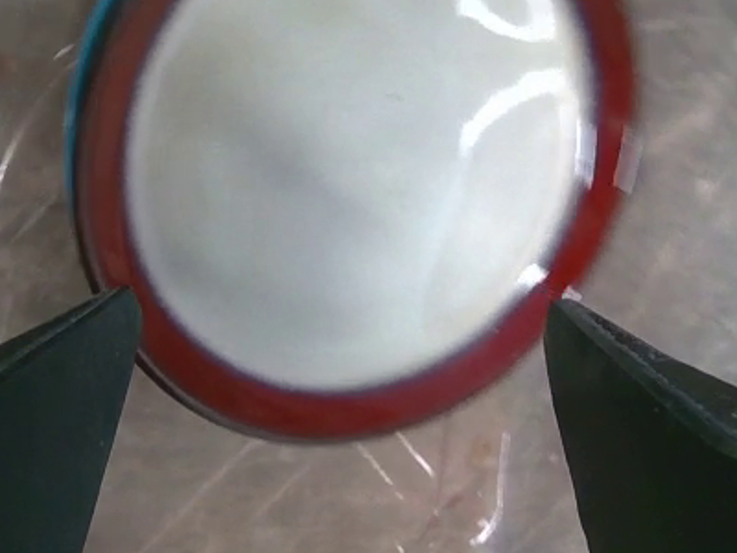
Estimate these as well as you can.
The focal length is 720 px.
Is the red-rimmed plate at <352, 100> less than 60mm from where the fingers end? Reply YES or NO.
NO
